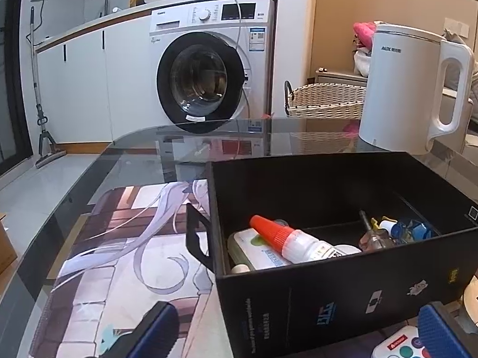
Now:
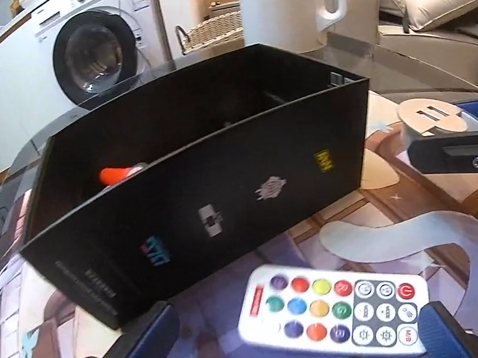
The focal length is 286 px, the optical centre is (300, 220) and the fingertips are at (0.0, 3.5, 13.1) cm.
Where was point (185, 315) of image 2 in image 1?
out of view
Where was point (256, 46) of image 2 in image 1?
[401, 154]
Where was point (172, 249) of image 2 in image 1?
[335, 315]
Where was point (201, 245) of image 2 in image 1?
[350, 317]
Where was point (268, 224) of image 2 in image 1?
[392, 313]
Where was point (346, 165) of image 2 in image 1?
[460, 281]
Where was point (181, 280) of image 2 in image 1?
[320, 340]
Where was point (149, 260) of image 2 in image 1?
[317, 319]
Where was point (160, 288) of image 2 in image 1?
[302, 342]
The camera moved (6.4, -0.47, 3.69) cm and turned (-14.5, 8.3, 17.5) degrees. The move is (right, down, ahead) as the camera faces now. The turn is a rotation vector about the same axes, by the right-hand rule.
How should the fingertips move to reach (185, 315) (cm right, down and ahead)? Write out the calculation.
In image 1: out of view, so can't triangulate
Depth by eye: about 13.1 cm
Right of the camera: about -5.8 cm
Down from the camera: about 4.8 cm
From the fingertips = (right, down, depth) - fingertips = (-5.8, 4.8, 13.1) - (0.0, 3.5, 13.1) = (-5.8, 1.3, 0.0) cm
Between the fingers? no
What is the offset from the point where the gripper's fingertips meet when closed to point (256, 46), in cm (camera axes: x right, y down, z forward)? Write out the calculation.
In image 1: (401, 154)
Lens distortion: too large to triangulate
Depth by eye: about 19.1 cm
Right of the camera: about -3.4 cm
Down from the camera: about -13.6 cm
From the fingertips = (right, down, depth) - fingertips = (-3.4, -13.6, 19.1) - (0.0, 3.5, 13.1) = (-3.4, -17.1, 6.0) cm
Between the fingers? no
